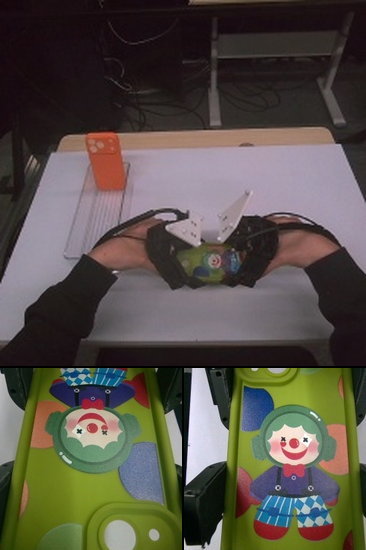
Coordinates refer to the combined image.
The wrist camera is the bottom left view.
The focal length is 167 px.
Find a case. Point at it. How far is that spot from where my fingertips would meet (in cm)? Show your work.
Where the fingertips would meet: pixel (87, 469), depth ≈ 11.4 cm
Case: pixel (91, 480), depth ≈ 7.0 cm
Forward = object depth - fingertip depth = 7.0 - 11.4 = -4.4 cm
Right of the fingertips ≈ -0.2 cm
Down from the fingertips ≈ 0.2 cm
Total distance = √(forward² + right² + down²) = √((-4.4)² + (-0.2)² + 0.2²) = 4.4 cm
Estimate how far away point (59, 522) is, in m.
0.064
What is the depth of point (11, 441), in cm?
18.1
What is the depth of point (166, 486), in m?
0.069
